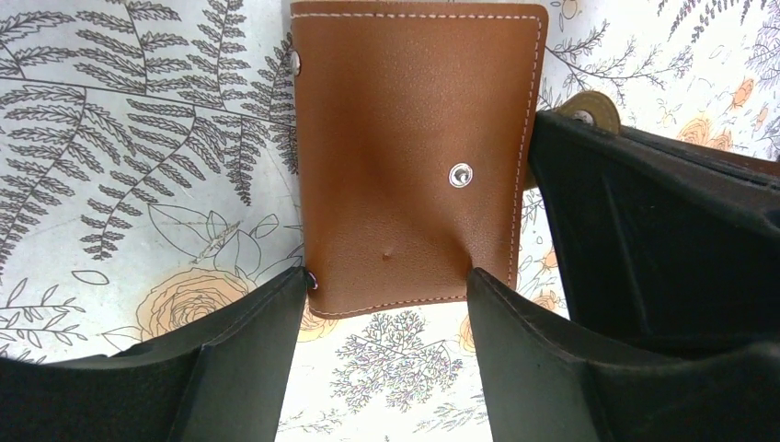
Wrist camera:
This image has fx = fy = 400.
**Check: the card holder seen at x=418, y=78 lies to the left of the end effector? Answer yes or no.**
no

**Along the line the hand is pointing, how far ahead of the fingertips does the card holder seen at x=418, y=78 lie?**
about 1.2 inches

